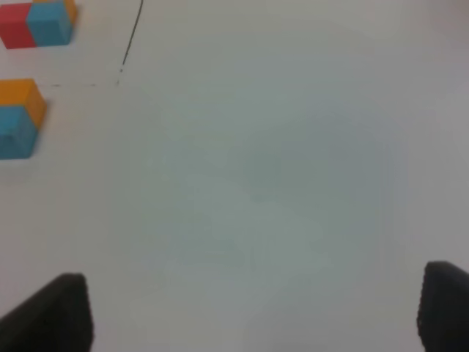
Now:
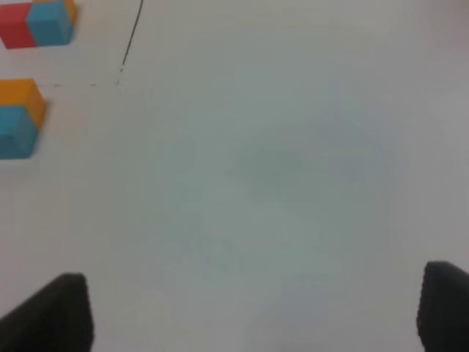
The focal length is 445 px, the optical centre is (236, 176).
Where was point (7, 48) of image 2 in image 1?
[7, 48]
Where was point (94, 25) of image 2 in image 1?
[94, 25]
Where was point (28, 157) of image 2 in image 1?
[28, 157]
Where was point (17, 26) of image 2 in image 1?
[17, 26]
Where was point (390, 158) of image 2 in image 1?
[390, 158]
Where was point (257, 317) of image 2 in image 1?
[256, 317]
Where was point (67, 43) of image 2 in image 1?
[67, 43]
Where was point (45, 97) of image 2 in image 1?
[45, 97]
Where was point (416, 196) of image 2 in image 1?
[416, 196]
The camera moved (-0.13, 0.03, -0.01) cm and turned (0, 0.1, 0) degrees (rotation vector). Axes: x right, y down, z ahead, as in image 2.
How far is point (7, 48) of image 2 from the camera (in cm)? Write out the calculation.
Match in image 1: (7, 48)
Lens distortion: small
Corrected for the turn = (7, 48) rotated by (0, -0.1, 0) degrees = (6, 48)
Parallax in x = 6 − 7 = -1 px, too small to triangulate
Estimated depth ≈ 52.2 cm
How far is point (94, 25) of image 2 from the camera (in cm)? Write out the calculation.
Match in image 1: (94, 25)
Lens distortion: small
Corrected for the turn = (94, 25) rotated by (0, -0.1, 0) degrees = (93, 25)
Parallax in x = 93 − 94 = -1 px, too small to triangulate
Estimated depth ≈ 54.7 cm
